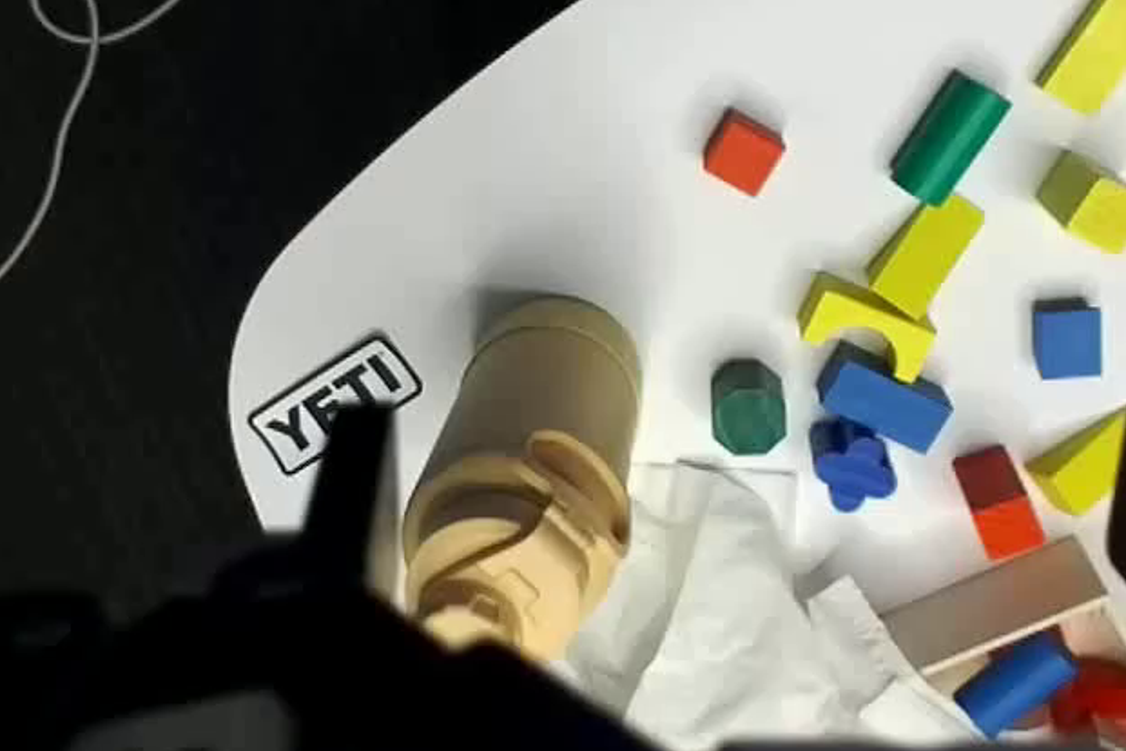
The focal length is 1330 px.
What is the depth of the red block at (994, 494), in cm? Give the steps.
Real size ≈ 5.5 cm
Endpoints: (977, 451), (1018, 554)
Size in pixels = √((1018 - 977)² + (554 - 451)²) = 111 px
Depth = focal length × real size / size in pixels = 1330 × 5.5 / 111 = 65.9 cm
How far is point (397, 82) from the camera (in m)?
1.449
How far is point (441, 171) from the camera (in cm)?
68.6
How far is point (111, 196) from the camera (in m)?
1.541
